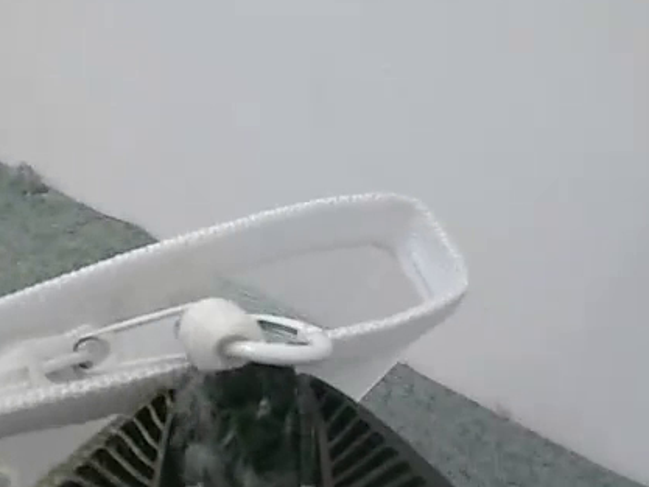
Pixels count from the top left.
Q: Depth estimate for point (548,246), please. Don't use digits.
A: forty-seven centimetres
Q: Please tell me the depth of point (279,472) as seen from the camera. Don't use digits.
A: twelve centimetres
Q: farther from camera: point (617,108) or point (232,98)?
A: point (232,98)
